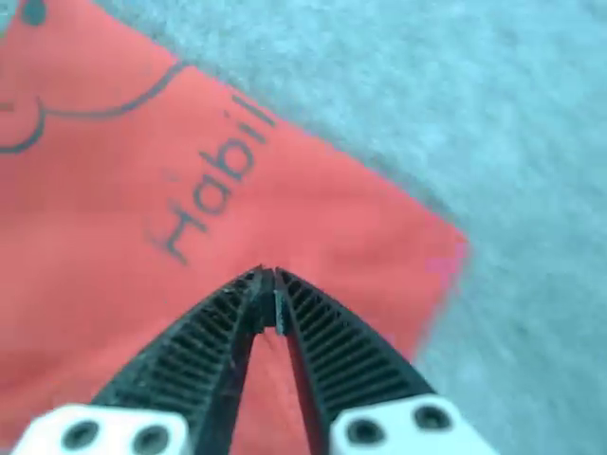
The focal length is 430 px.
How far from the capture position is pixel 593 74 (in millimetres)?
168

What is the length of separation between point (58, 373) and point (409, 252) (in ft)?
0.474

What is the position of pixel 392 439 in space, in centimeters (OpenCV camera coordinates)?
(1.6, 3.6, 7.2)

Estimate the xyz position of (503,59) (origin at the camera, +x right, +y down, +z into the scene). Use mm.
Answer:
(79, -63, 166)

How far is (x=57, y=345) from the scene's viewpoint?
16.7cm

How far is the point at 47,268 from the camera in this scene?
16.3 cm

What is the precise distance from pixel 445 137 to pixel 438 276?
5.5 centimetres

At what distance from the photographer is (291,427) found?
17.5 centimetres

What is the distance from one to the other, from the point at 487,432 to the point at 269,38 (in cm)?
18.5

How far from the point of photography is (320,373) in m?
0.090

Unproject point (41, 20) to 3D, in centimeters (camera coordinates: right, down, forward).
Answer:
(-9.2, -7.2, 15.4)

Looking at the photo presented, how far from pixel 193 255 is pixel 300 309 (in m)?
0.069

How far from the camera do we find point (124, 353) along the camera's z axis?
166mm

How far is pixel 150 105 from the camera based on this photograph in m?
0.160

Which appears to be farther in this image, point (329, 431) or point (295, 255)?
point (295, 255)

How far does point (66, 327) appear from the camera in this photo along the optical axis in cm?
16.6

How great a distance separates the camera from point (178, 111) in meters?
0.161

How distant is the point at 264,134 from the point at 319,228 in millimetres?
42

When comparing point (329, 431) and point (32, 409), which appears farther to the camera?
point (32, 409)

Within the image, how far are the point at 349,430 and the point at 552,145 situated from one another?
149 mm
